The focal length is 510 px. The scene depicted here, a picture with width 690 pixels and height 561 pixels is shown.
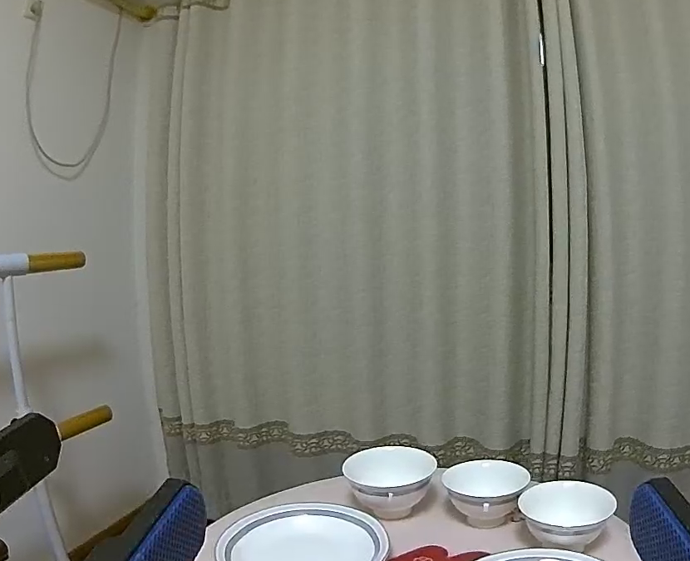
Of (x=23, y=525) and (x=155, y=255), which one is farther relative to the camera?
(x=155, y=255)

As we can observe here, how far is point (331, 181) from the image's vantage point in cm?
156.7

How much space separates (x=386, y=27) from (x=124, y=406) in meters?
1.674

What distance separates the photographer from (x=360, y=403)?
1566 millimetres

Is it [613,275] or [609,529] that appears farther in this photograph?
[613,275]

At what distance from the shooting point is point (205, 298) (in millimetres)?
1749

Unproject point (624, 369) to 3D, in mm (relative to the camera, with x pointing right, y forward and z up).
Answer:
(782, 1270, -241)

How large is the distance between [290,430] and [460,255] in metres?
0.805

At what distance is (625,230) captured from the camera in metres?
1.249

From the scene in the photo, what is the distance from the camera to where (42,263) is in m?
1.228

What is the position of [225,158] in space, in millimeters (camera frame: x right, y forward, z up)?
(-412, 1690, 417)

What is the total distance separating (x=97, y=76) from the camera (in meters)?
1.719

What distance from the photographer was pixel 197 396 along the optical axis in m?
1.780

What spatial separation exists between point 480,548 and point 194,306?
143.1 centimetres

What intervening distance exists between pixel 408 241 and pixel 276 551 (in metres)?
1.068

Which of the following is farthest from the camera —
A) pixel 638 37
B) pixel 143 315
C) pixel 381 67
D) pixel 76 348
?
pixel 143 315

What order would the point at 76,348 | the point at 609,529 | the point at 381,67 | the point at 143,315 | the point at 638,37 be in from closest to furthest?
1. the point at 609,529
2. the point at 638,37
3. the point at 381,67
4. the point at 76,348
5. the point at 143,315

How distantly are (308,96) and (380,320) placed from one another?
75.3 cm

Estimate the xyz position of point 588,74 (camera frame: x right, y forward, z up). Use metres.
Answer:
(0.665, 1.256, 0.605)

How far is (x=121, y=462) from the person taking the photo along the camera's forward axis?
71.69 inches

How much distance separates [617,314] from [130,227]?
1776 mm

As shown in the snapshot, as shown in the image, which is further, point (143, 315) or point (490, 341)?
point (143, 315)

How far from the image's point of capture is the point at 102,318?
5.907 feet
